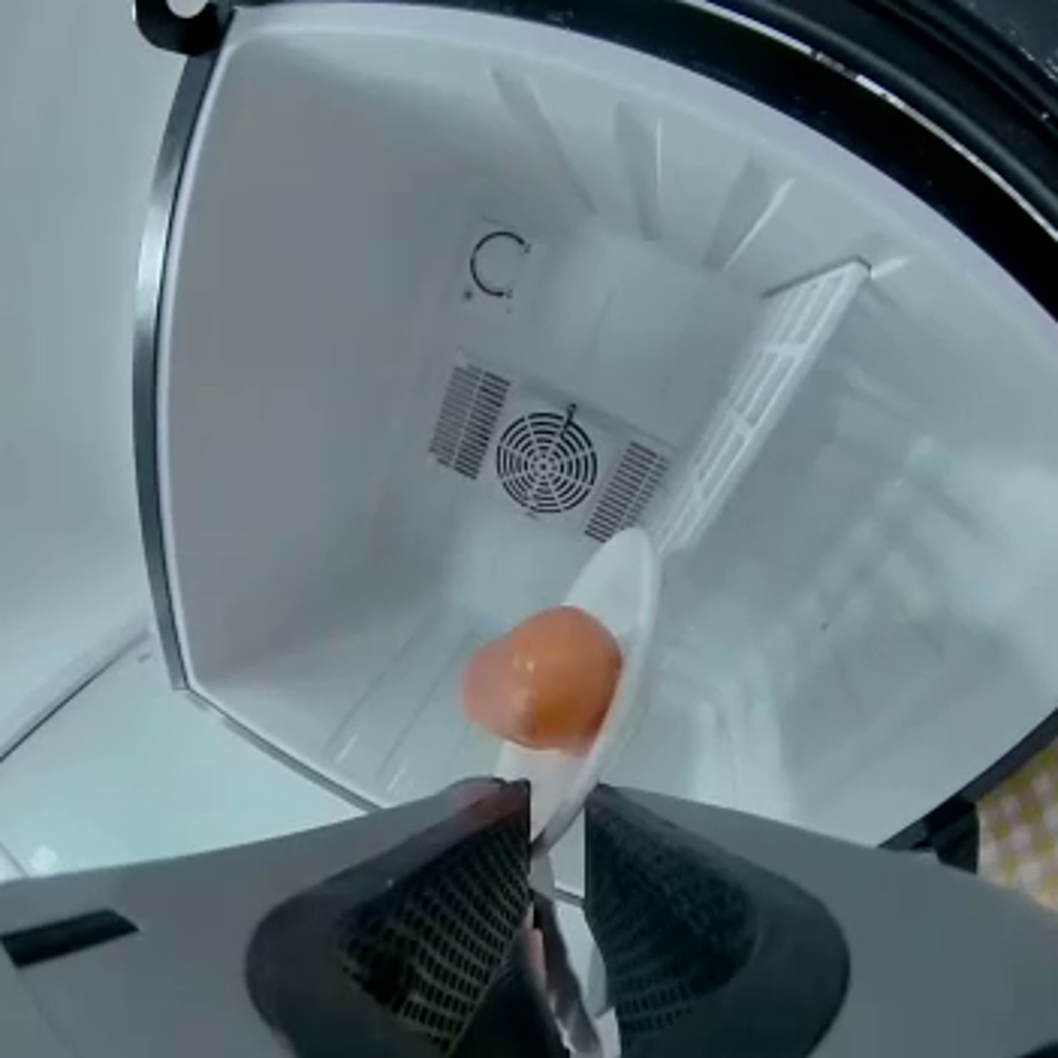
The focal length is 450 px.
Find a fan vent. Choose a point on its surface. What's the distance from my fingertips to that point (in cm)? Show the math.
Where the fingertips would meet: at (531, 781), depth ≈ 10.7 cm
Fan vent: at (544, 459), depth ≈ 34.0 cm
Ahead = object depth − fingertip depth = 34.0 − 10.7 = 23.3 cm
Right of the fingertips ≈ -0.5 cm
Down from the fingertips ≈ -13.5 cm
Total distance = √(ahead² + right² + down²) = √(23.3² + (-0.5)² + (-13.5)²) = 26.9 cm
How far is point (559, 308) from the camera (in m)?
0.29
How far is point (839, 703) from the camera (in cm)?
27.2
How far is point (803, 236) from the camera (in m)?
0.13
